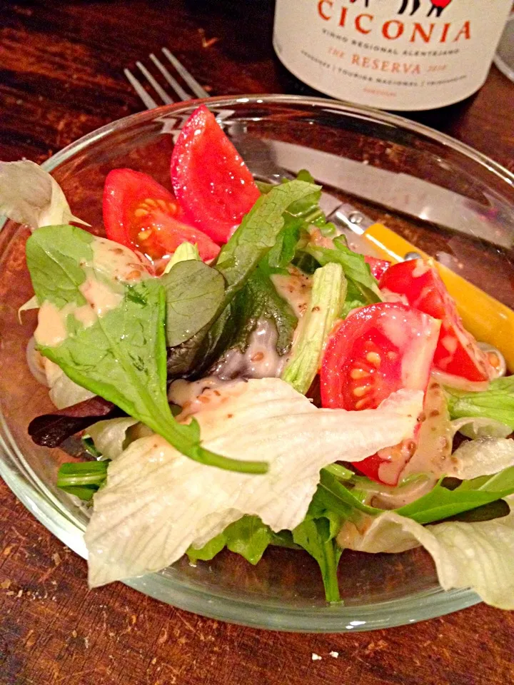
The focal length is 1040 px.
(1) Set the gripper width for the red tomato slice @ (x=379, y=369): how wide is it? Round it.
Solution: ~1in
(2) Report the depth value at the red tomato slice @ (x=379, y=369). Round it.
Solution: ~11in
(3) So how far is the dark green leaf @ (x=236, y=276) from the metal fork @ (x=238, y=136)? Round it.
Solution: ~4in
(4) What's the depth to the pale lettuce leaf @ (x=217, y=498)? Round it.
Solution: ~10in
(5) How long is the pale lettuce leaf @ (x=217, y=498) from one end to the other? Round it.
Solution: ~4in
